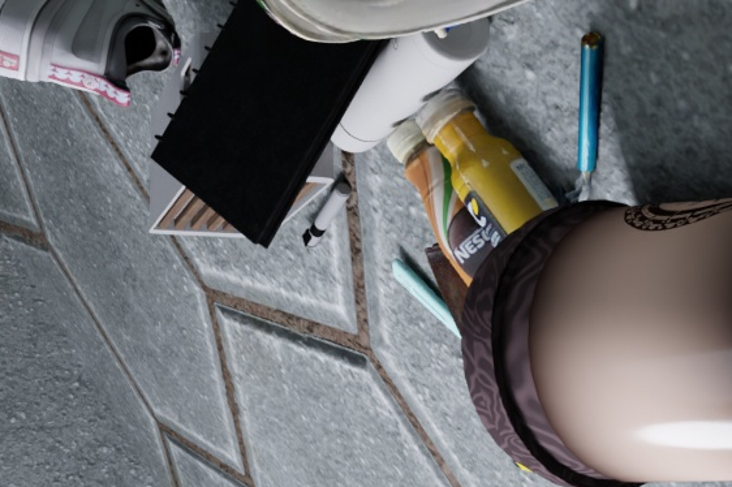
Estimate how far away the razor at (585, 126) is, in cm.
75.7
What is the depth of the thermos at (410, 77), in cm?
88.4
